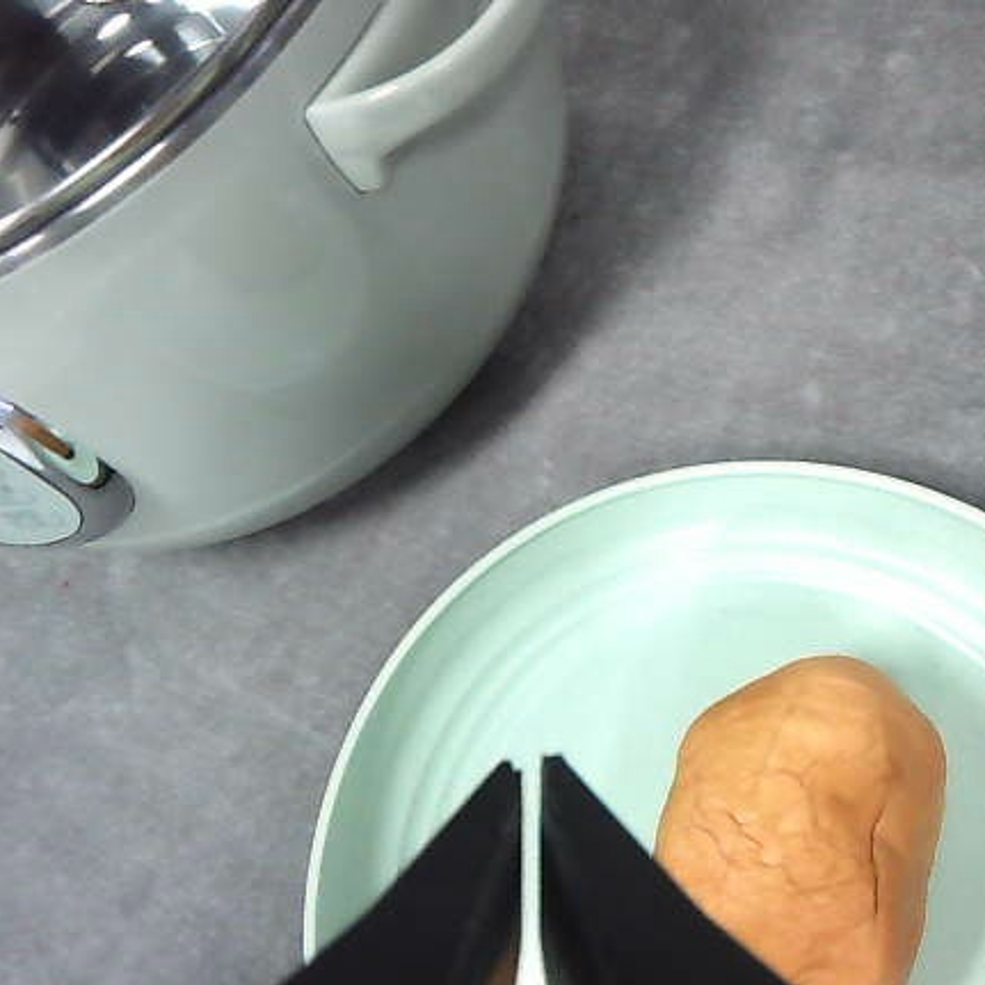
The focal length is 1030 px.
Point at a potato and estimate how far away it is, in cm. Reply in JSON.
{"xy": [805, 810], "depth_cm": 18.9}
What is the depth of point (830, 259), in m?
0.303
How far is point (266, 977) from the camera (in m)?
0.272
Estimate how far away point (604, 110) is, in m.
0.356
